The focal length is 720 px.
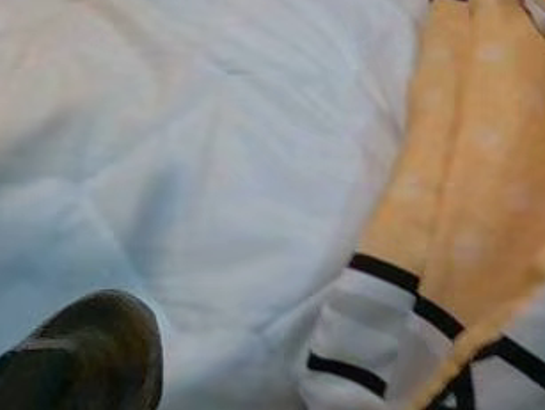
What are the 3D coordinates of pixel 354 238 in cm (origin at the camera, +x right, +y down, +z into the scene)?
(3.5, 1.5, 29.9)

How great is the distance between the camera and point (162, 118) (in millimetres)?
345

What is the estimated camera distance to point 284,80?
359 millimetres

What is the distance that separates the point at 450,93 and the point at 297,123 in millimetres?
78

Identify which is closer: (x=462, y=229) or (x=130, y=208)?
(x=462, y=229)

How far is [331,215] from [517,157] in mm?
85

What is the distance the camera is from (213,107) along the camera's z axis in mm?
348

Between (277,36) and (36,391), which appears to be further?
(277,36)

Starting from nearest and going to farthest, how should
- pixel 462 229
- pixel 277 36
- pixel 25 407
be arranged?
1. pixel 25 407
2. pixel 462 229
3. pixel 277 36

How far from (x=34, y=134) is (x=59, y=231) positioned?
56mm

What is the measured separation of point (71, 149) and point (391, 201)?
0.154 metres

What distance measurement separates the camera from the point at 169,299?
0.299 meters

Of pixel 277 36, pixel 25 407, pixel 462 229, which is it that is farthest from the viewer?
pixel 277 36

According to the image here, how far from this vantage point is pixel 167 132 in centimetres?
33.9

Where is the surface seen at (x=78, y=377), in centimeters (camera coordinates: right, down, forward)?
(-2.0, 1.8, 7.5)

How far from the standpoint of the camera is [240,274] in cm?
30.1

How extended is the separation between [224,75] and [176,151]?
0.056 metres

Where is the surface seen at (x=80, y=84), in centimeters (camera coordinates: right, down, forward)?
(-9.3, -5.8, 36.4)

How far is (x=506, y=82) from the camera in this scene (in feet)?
0.904

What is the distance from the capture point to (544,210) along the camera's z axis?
0.238 m

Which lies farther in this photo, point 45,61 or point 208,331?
point 45,61

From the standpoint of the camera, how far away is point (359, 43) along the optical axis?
379mm

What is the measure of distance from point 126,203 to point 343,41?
0.481 feet
